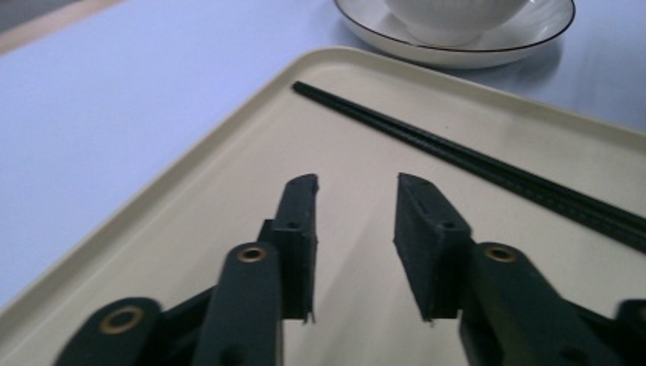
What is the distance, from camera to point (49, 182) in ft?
0.605

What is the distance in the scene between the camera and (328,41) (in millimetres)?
270

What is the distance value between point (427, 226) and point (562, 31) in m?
0.228

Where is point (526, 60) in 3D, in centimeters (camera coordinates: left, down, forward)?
(-15.3, -9.3, 24.8)

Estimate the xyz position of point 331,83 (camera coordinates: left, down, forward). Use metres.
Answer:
(-0.006, -0.070, 0.231)

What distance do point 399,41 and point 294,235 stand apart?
0.599 feet

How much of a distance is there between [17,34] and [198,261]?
345 millimetres

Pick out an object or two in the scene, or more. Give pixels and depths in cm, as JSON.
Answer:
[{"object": "chopsticks", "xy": [473, 160], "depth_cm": 18.2}]

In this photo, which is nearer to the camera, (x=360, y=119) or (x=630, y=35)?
(x=360, y=119)

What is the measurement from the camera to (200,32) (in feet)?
0.929

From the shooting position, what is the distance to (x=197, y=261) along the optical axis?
0.496 ft

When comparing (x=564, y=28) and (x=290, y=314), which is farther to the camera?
(x=564, y=28)

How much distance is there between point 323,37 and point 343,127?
11.3 centimetres

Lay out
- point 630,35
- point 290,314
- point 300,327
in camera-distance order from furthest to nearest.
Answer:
point 630,35, point 300,327, point 290,314

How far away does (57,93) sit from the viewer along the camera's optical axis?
9.22 inches

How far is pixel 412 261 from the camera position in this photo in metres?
0.088

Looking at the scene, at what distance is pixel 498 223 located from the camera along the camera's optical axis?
16.1 centimetres

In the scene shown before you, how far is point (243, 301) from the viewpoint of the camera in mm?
59
